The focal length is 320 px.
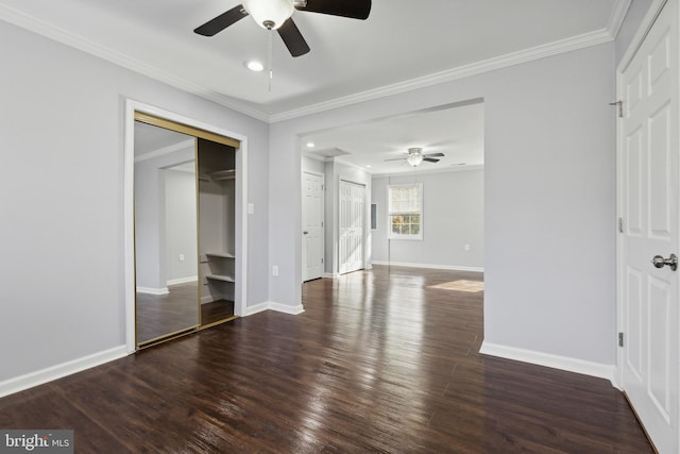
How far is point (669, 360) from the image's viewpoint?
1424 millimetres

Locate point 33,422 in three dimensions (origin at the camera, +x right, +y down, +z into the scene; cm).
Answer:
(-172, 109, 178)

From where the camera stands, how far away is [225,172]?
3895mm

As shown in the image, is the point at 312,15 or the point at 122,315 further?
the point at 122,315

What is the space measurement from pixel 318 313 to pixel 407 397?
6.82 feet

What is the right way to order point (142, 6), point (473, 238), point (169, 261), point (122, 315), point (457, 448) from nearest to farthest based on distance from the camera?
point (457, 448), point (142, 6), point (122, 315), point (169, 261), point (473, 238)

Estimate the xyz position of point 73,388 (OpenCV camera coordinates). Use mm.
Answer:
(-1801, 1093, 2150)

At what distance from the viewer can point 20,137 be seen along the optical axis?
213 cm

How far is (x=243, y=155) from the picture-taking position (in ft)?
12.5

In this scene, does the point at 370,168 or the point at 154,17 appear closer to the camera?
the point at 154,17

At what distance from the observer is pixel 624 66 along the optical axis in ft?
6.76

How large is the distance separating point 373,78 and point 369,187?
5324 mm

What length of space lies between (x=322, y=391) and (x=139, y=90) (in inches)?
114

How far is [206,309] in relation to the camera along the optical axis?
388cm

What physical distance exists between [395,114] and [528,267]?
74.1 inches

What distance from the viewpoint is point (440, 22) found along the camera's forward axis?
2.21 m

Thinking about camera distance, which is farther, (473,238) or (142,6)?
(473,238)

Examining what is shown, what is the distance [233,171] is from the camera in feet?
12.8

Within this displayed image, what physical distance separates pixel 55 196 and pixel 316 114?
2585mm

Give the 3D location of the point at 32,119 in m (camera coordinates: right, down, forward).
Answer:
(-2.12, -0.74, 2.19)

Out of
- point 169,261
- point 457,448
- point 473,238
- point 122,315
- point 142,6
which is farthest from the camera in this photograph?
point 473,238

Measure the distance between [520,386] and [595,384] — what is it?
54cm

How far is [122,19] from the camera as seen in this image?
2.20 metres
